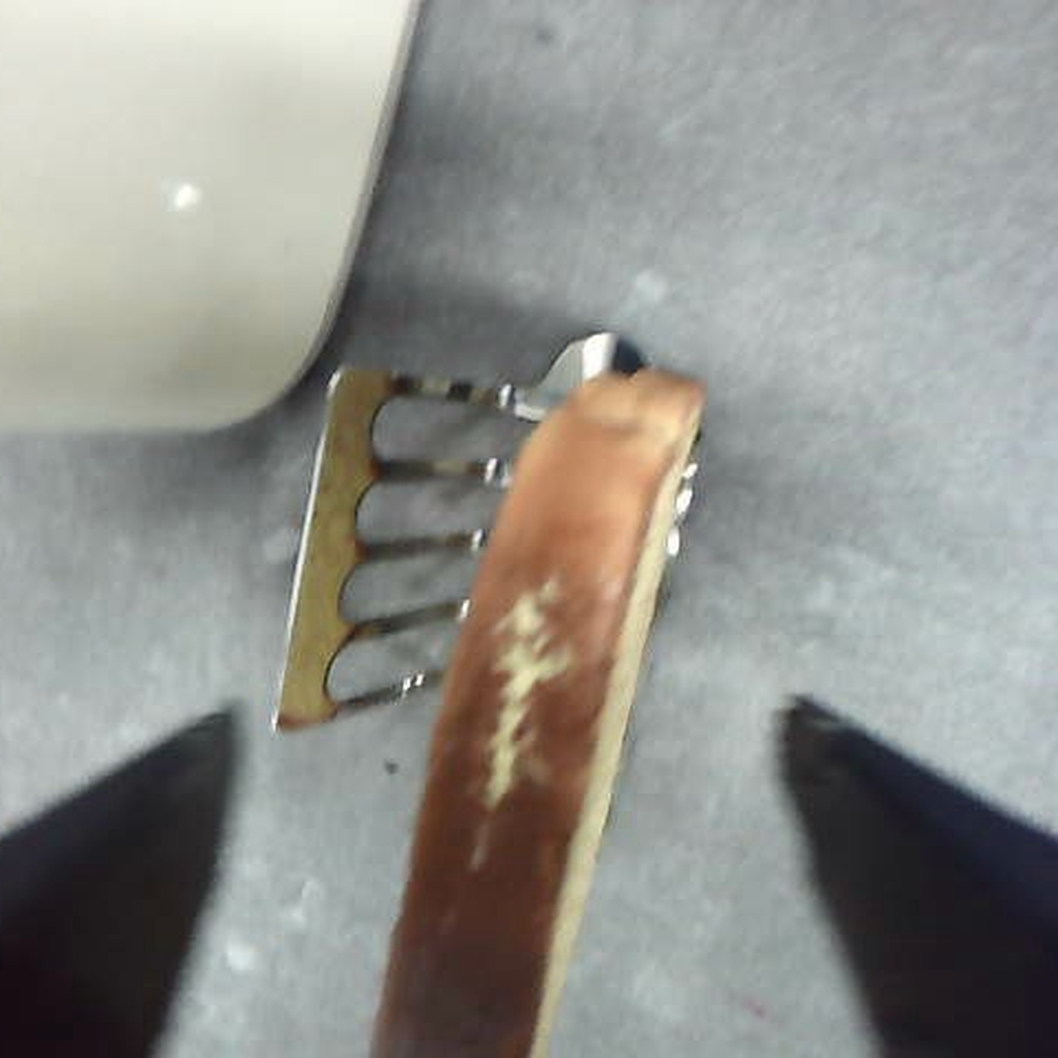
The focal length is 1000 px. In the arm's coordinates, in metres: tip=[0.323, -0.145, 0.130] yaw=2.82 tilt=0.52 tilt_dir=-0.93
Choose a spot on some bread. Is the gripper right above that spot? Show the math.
Bread: pixel (536, 693)
Going straight down, the gripper lands at: (512, 732)
Offset right in the image ≈ 0.013 m
Offset up in the image ≈ 0.011 m
Image right, in the arm's axes = (cos(yaw), sin(yaw)) = (cos(2.82), sin(2.82)) = (-0.949, 0.316)
Image up, in the arm's axes = (-sin(yaw), cos(yaw)) = (-0.316, -0.949)
Move = offset right · image right + offset up · image up = 0.013 · (-0.949, 0.316) + 0.011 · (-0.316, -0.949) = (-0.016, -0.006) m
Target = tip + move = (0.323, -0.145) + (-0.016, -0.006) = (0.307, -0.151) m
Distance to move = √((-0.016)² + (-0.006)²) = 0.017 m
Lined up (within 0.02 m)? 0.017 < 0.02, so yes
